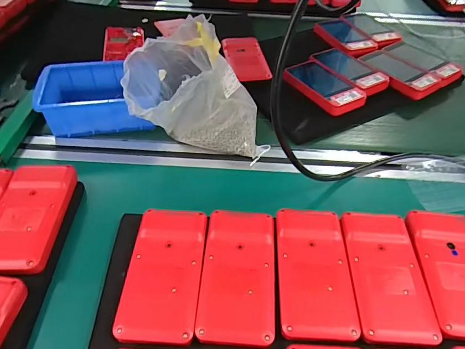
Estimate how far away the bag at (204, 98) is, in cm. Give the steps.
Opposite edges: (178, 26), (252, 165)
Real size ≈ 18.2 cm
Apparent size = √((252 - 178)² + (165 - 26)²) = 157 px
Focal length ≈ 350 px
Distance = focal length · real size / apparent size = 350 · 18.2 / 157 = 40.6 cm
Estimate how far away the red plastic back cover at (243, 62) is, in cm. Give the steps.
Opposite edges: (236, 38), (255, 81)
Real size ≈ 7.5 cm
Apparent size = √((255 - 236)² + (81 - 38)²) = 47 px
Distance = focal length · real size / apparent size = 350 · 7.5 / 47 = 55.9 cm
